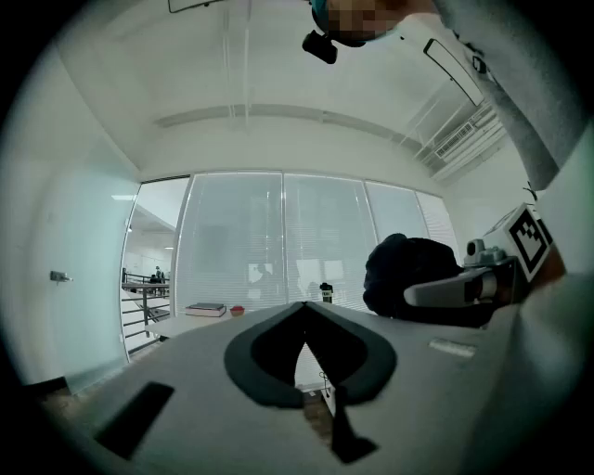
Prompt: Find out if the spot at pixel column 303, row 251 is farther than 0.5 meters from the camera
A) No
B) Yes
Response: B

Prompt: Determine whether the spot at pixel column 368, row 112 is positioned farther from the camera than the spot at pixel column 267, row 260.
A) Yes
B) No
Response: A

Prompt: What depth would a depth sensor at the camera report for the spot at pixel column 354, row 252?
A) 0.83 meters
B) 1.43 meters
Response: B

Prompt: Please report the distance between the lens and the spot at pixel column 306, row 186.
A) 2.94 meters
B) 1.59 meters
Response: B

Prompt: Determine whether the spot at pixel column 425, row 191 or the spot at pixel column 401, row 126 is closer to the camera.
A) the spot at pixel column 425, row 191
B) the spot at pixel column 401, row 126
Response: B

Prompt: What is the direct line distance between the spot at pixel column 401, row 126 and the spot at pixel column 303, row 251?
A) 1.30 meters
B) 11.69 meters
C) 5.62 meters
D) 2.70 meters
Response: D

